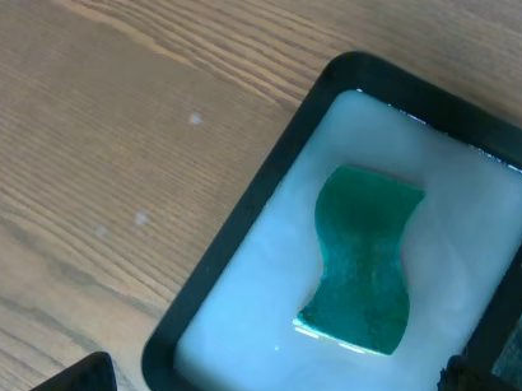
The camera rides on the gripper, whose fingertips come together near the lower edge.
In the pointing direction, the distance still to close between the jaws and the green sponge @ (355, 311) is 14.2 cm.
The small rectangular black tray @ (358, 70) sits 29.6 cm from the camera.
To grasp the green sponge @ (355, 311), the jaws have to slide right.
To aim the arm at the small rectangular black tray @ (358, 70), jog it 5.7 cm to the right and 4.4 cm up.
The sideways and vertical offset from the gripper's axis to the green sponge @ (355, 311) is 4.9 cm to the right and 9.0 cm down.
